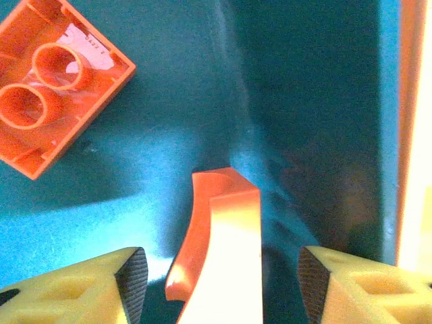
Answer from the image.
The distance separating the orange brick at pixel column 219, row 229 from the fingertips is 0.013m.
